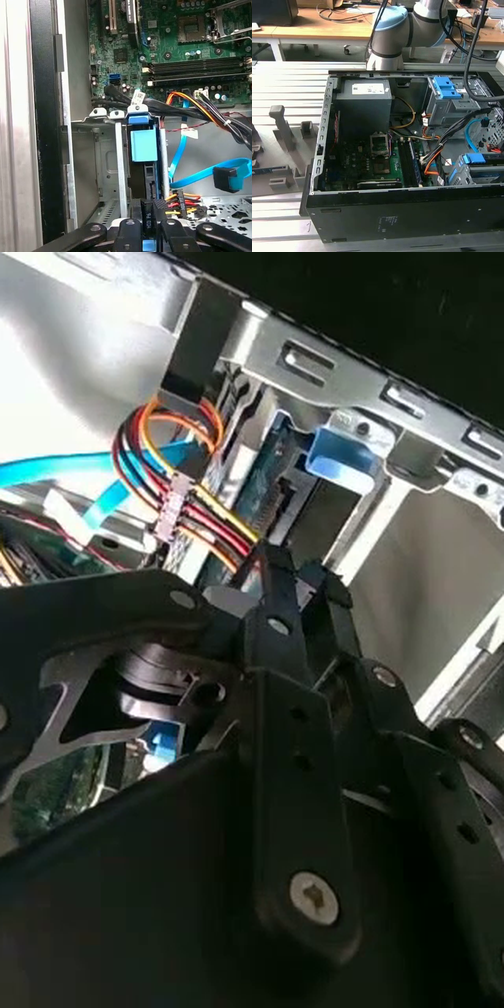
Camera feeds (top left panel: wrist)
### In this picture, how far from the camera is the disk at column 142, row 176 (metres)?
~0.178 metres

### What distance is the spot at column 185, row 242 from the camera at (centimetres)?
~8.7 centimetres

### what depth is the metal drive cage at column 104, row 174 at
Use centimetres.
~33.4 centimetres

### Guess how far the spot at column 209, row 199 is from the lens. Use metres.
~0.317 metres

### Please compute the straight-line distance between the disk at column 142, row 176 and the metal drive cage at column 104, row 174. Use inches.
~6.6 inches

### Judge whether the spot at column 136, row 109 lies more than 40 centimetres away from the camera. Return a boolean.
False

